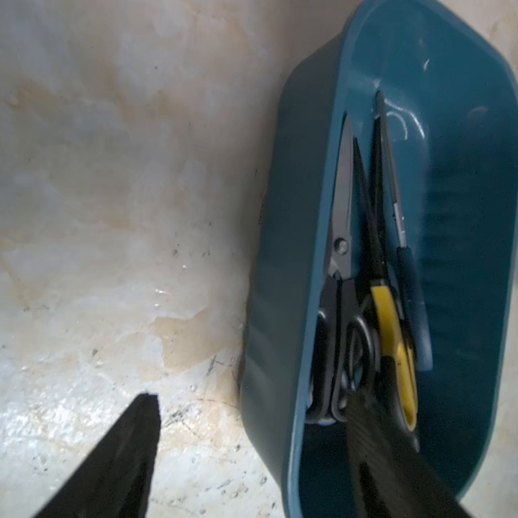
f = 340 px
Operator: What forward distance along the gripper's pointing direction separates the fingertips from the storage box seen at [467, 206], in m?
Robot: 0.149 metres
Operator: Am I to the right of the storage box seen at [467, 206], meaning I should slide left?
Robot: No
